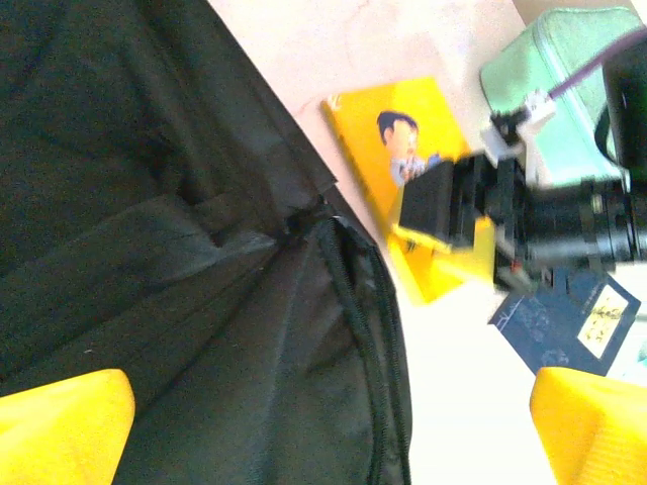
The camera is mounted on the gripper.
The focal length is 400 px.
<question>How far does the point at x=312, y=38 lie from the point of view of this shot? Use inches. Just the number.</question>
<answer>15.4</answer>
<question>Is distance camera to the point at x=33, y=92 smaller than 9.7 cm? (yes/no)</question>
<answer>No.</answer>
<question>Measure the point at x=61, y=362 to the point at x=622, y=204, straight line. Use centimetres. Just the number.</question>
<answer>31.1</answer>
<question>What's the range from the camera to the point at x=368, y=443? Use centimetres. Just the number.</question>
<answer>23.0</answer>
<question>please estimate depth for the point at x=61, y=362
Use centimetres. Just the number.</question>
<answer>18.7</answer>
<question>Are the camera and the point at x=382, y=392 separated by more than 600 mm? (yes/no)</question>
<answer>No.</answer>
